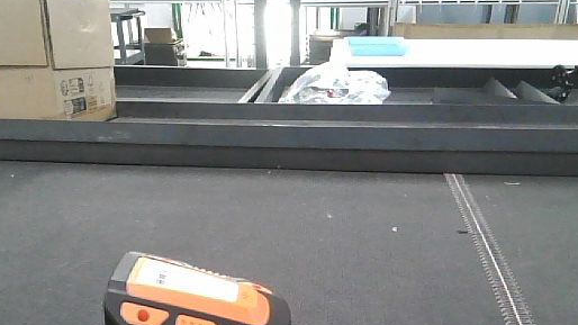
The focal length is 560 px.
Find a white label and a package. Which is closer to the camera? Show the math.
White label: at (155, 273), depth ≈ 30.6 cm
Package: at (10, 50), depth ≈ 94.8 cm
Comparison: 30.6 < 94.8
Answer: white label
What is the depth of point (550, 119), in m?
1.121
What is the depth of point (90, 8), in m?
1.078
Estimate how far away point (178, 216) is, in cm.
79.8
